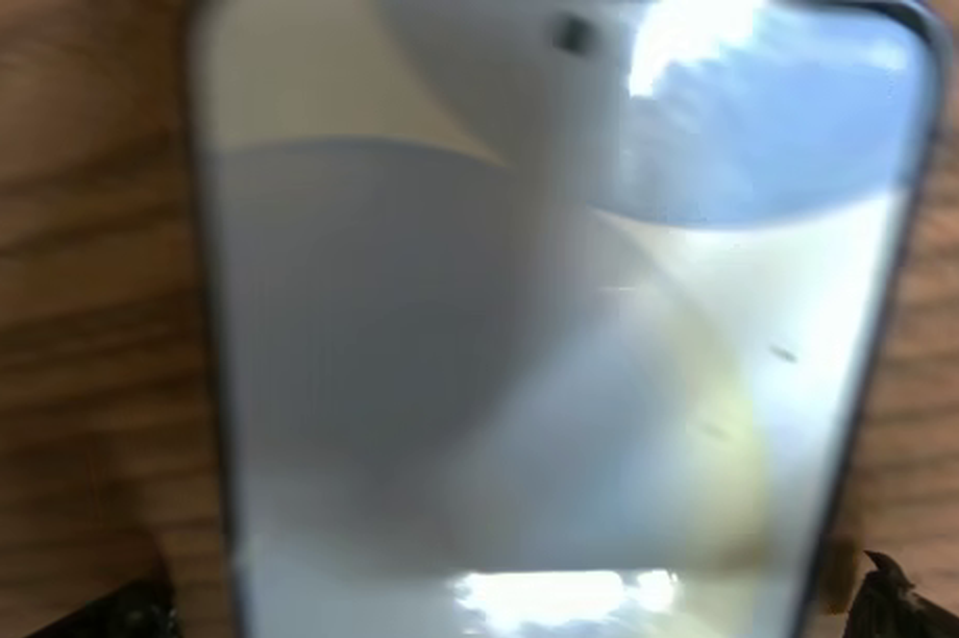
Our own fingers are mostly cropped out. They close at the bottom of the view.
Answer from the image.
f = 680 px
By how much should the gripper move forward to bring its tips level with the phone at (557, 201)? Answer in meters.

Roughly 0.008m.

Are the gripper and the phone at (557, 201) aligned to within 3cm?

nope

